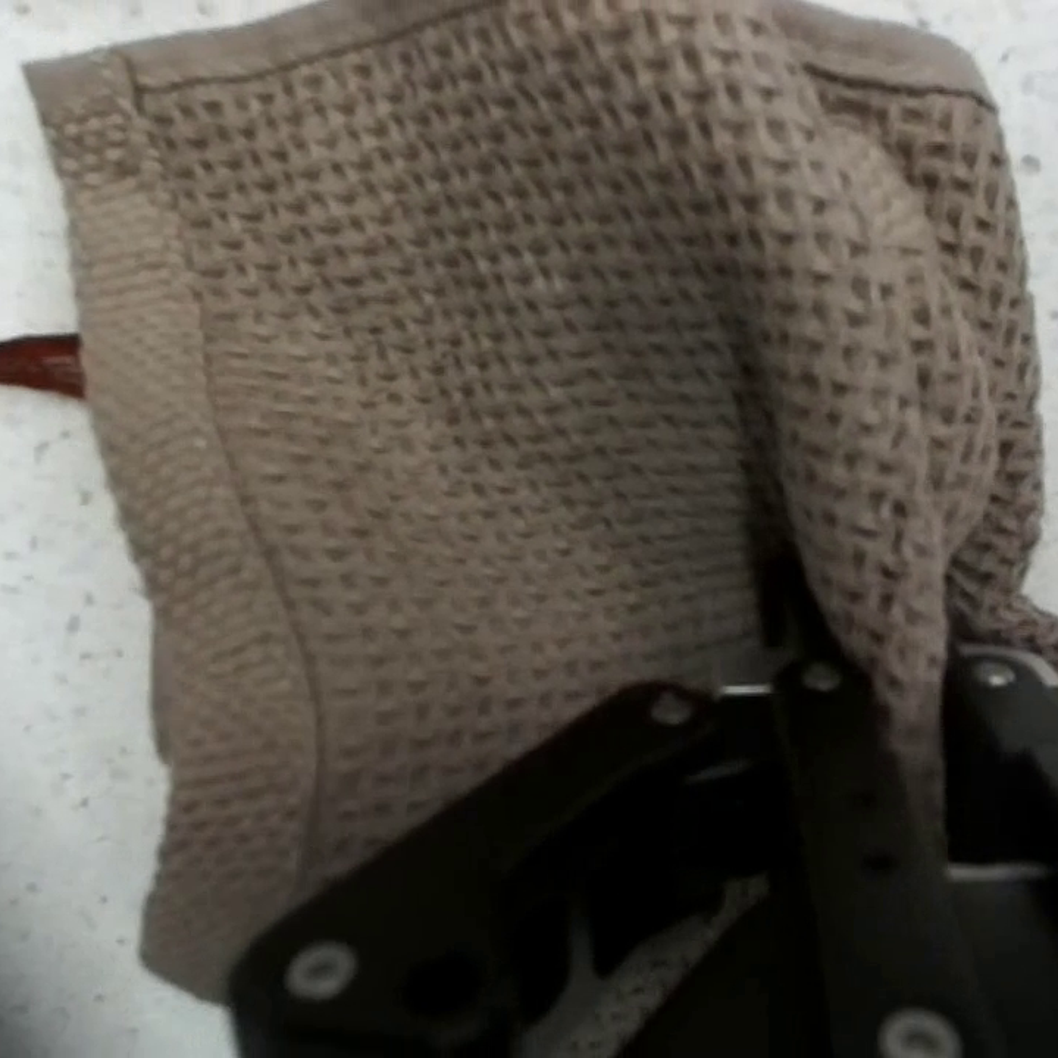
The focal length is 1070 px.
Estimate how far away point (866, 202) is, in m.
0.13
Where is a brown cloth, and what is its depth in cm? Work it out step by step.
Location: (554, 266)
Opposite edges: (124, 526), (1036, 361)
Span in the image = sqrt((1036 - 124)^2 + (526 - 361)^2) = 927 px
Physical span: about 13.1 cm
Distance = focal length * physical span / span in the image = 1070 * 13.1 / 927 = 15.1 cm
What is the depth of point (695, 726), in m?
0.12
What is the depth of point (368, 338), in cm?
15.8
